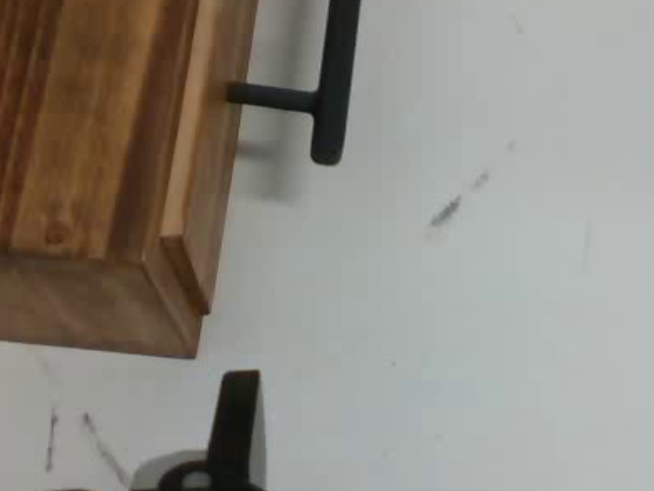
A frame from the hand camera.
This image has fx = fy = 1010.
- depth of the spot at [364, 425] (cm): 47
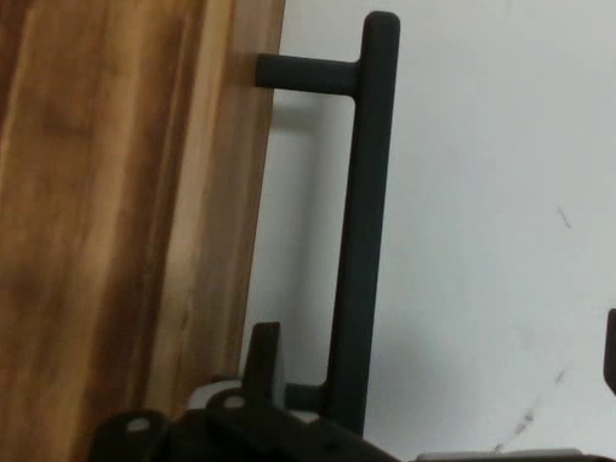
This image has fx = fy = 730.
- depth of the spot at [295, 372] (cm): 32
